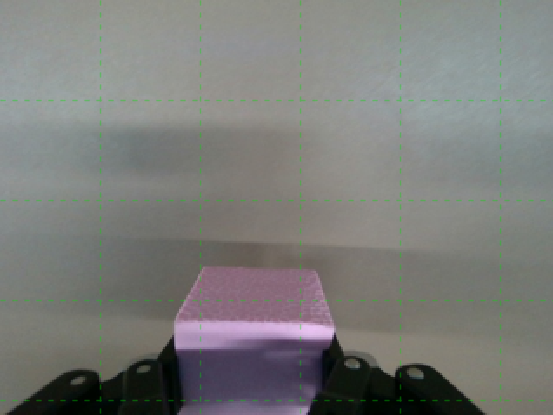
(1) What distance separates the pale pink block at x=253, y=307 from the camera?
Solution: 13.0 cm
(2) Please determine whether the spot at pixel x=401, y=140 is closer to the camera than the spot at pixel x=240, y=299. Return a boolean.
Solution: false
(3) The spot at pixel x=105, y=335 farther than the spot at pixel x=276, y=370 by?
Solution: 14.3 cm
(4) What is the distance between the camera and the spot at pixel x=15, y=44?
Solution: 21.6 cm
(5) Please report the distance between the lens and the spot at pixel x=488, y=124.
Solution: 20.4 cm
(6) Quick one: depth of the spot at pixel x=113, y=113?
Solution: 22.2 cm
